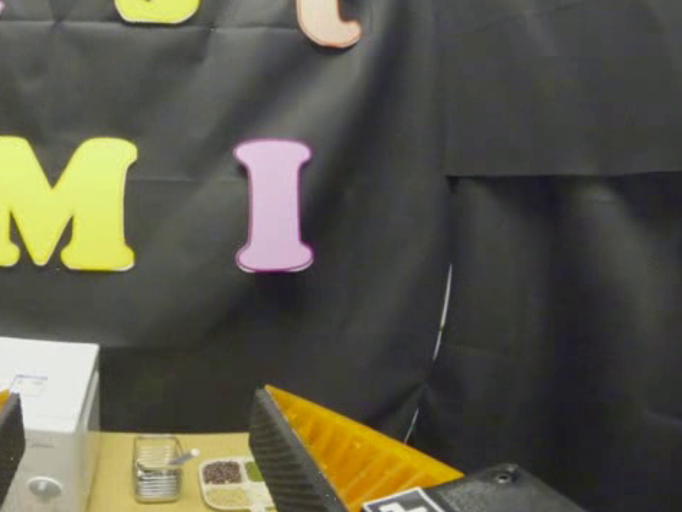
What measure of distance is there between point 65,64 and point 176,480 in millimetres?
949

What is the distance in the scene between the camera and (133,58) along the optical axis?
2.684ft

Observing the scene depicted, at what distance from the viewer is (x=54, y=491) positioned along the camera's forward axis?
0.42 m

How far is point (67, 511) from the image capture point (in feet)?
1.43

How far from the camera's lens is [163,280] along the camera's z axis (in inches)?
35.48

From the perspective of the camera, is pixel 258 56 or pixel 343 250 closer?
pixel 258 56

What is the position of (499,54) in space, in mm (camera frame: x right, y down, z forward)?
(407, -462, 905)

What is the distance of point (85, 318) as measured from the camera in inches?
33.22

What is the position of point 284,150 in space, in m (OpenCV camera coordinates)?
(-0.113, -0.252, 0.962)

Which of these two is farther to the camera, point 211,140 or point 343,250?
point 343,250

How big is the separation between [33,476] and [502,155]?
1.03m

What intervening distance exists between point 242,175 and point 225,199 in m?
0.07

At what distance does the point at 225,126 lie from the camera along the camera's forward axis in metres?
0.92

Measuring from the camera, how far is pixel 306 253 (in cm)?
100.9

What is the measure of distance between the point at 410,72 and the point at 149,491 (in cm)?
111.8

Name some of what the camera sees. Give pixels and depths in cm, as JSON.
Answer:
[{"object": "metal holder", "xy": [153, 466], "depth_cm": 63.3}]

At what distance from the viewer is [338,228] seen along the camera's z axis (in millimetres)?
1043

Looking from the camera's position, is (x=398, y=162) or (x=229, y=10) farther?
(x=398, y=162)
